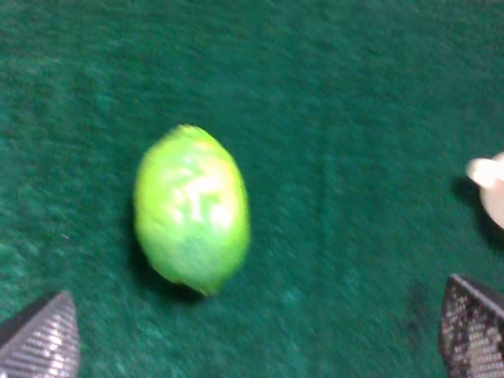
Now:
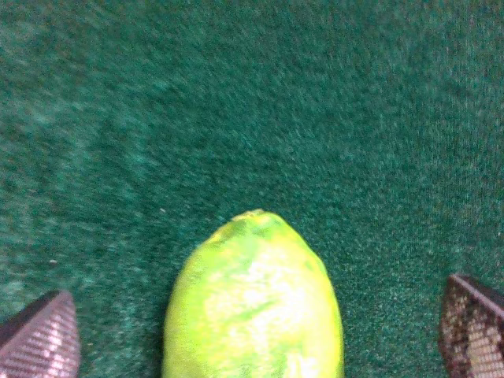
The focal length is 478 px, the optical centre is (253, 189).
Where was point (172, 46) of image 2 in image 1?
[120, 16]
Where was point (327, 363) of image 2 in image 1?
[233, 207]
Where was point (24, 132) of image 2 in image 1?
[22, 81]
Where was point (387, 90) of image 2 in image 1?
[275, 47]
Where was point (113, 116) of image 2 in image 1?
[83, 67]
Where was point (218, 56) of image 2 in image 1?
[156, 23]
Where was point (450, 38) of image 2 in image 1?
[318, 9]
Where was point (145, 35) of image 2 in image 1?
[102, 9]
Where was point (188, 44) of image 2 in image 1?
[134, 15]
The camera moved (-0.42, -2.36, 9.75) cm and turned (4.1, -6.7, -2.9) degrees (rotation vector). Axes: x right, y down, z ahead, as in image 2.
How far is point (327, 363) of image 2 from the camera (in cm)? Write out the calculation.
Match in image 1: (233, 207)
Lens distortion: small
Corrected for the turn = (233, 207) rotated by (-4.1, 6.7, 2.9) degrees = (287, 242)
Disparity in y = 242 - 363 = -121 px
Pixels from centre = 242 - 189 = 53 px
Depth = (focal length × move down - pixels from centre × move ahead) / disparity = (478 × (-2.36) - 53 × 9.75) / (-121) = (-1128.08 - 516.75) / (-121) = -1644.83 / (-121) = 13.6 cm
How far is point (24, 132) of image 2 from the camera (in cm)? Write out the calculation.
Match in image 1: (22, 81)
Lens distortion: small
Corrected for the turn = (22, 81) rotated by (-4.1, 6.7, 2.9) degrees = (95, 111)
Disparity in x = 95 - 24 = 71 px
Pixels from centre = 95 - 253 = -158 px
Depth = (focal length × move right - pixels from centre × move ahead) / disparity = (478 × (-0.42) - (-158) × 9.75) / 71 = (-200.76 - (-1540.5)) / 71 = 1339.74 / 71 = 18.9 cm
